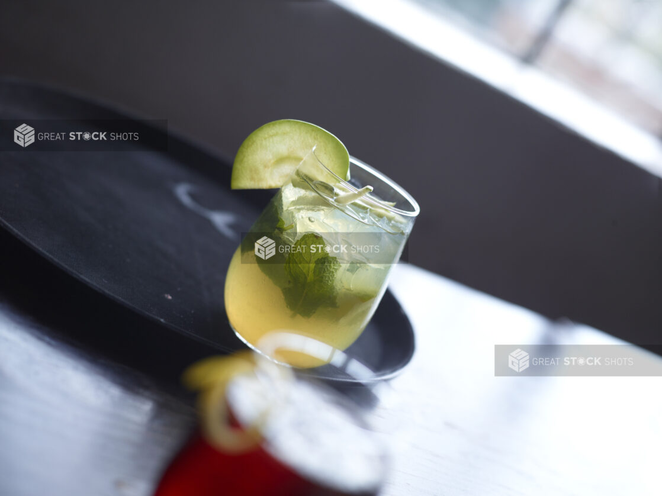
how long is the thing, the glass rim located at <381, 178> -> Around 6.0cm long.
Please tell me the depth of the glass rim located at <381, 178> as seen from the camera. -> I'd say 44.6cm.
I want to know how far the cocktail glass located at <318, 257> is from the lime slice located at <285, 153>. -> Close to 5.9cm.
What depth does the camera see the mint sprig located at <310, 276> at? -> Its depth is about 40.0cm.
